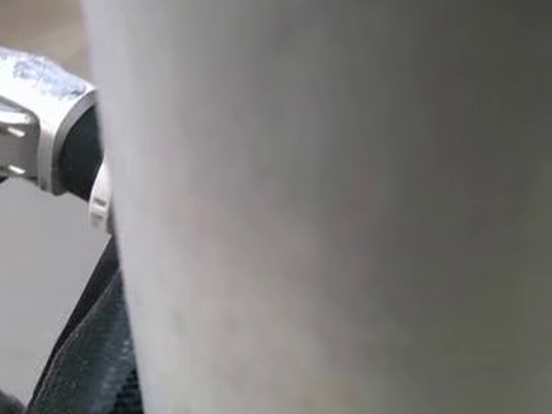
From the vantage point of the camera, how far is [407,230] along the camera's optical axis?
0.164 feet

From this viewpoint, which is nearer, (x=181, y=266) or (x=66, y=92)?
(x=181, y=266)

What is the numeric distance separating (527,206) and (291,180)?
0.77 inches

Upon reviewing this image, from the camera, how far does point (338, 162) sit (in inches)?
1.89

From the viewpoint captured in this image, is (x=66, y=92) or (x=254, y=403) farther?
(x=66, y=92)

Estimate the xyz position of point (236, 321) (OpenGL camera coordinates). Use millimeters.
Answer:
(-4, -11, -57)

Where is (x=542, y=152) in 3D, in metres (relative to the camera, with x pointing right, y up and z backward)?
(0.021, 0.004, -0.046)

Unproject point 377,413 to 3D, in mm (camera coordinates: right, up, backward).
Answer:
(10, -21, -59)

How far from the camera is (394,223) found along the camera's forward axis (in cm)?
5.0

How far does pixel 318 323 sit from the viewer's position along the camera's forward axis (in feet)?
0.182

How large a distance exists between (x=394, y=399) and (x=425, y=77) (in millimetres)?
32

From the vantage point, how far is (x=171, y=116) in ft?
0.169

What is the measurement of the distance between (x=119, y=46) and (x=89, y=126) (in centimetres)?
23.0

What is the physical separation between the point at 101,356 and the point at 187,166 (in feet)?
0.101

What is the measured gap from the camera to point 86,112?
0.892 feet

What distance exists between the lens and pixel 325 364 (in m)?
0.057

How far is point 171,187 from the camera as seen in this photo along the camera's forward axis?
2.15 inches

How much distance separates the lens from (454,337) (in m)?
0.054
